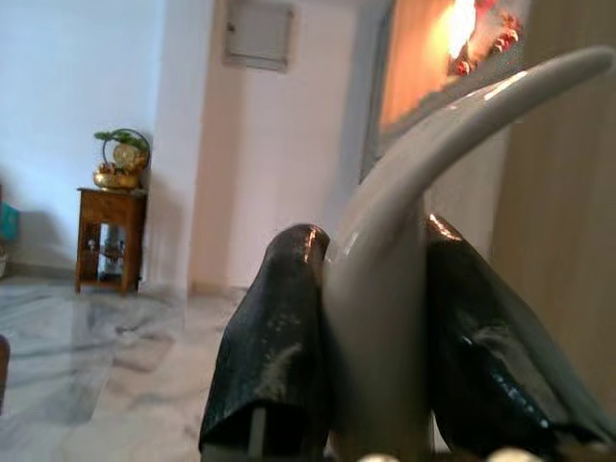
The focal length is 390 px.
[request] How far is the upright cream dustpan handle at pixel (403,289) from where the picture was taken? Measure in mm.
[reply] 64 millimetres.
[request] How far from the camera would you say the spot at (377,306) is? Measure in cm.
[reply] Somewhere near 6.3 centimetres.
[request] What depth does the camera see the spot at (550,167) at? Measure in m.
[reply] Close to 0.827 metres.
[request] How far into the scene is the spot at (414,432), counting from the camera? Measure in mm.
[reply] Looks like 67 millimetres.
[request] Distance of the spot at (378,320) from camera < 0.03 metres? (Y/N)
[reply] N
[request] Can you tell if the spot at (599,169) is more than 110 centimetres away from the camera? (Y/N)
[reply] N
